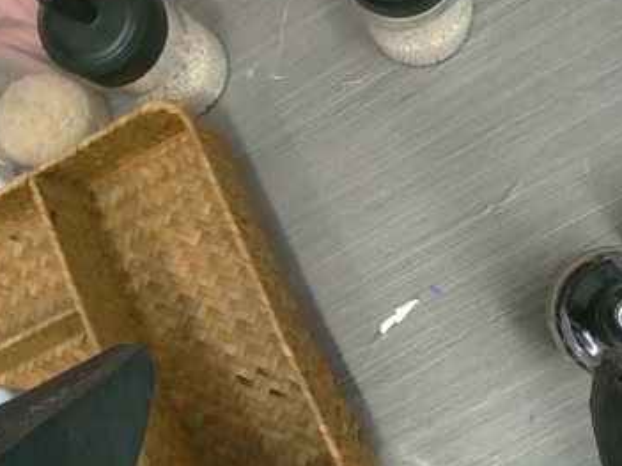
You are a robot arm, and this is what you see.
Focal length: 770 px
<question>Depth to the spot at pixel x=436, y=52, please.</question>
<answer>44.5 centimetres</answer>
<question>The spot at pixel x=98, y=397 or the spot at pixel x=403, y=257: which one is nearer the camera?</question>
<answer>the spot at pixel x=98, y=397</answer>
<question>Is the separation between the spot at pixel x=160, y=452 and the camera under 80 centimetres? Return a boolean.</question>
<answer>true</answer>
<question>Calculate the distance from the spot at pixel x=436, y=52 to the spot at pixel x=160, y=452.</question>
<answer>28.7 centimetres</answer>
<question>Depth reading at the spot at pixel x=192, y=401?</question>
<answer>48.7 centimetres</answer>
